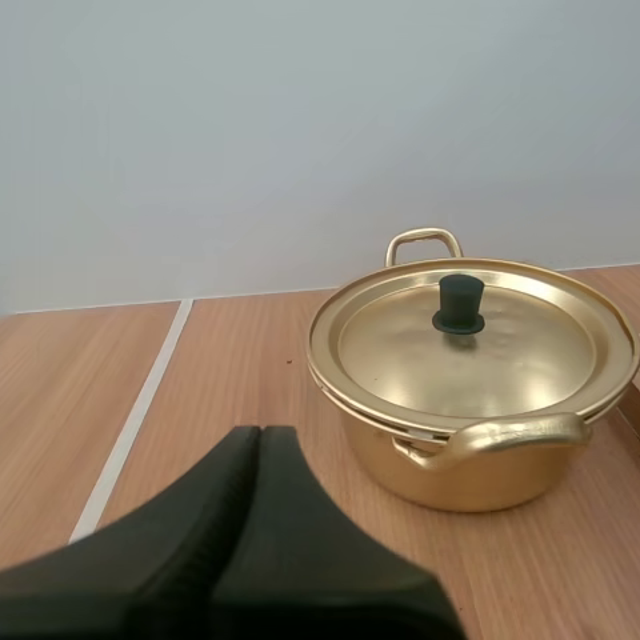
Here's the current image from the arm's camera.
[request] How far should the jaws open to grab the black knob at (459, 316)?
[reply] 1.9 centimeters
